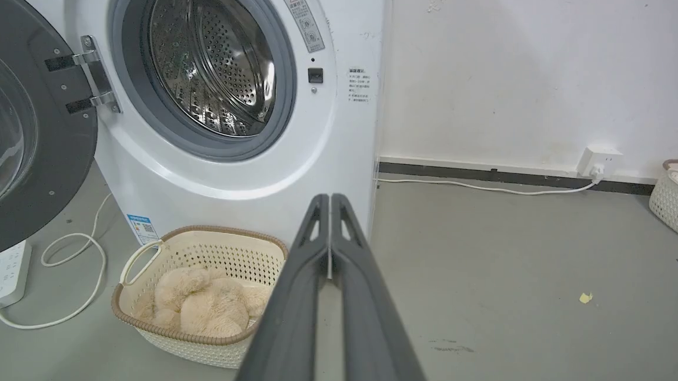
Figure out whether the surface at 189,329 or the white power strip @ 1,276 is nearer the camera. The surface at 189,329.
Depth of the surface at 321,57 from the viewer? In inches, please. ~16.5 inches.
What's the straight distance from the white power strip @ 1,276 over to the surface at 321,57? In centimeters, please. ~99.8 centimeters.
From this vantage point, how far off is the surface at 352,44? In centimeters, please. ~38.6 centimeters.
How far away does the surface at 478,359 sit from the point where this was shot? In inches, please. ~22.4 inches.
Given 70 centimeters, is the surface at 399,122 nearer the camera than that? No.
